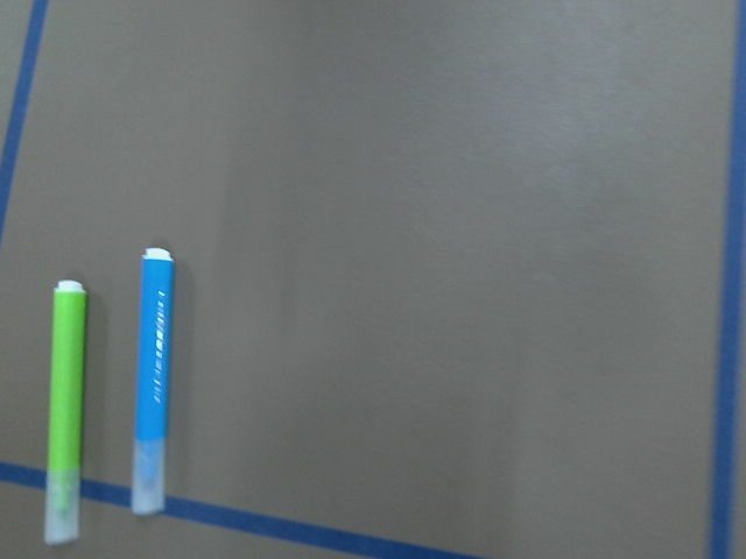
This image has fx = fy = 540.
Q: For the quickest grab of the green pen seen at [68, 317], should the gripper parked at the right or left edge of the picture be used?
A: Left
Q: Suppose the robot wants the green pen seen at [68, 317] to leave its view as fast as possible. Should it rotate the camera left or right?
A: Right
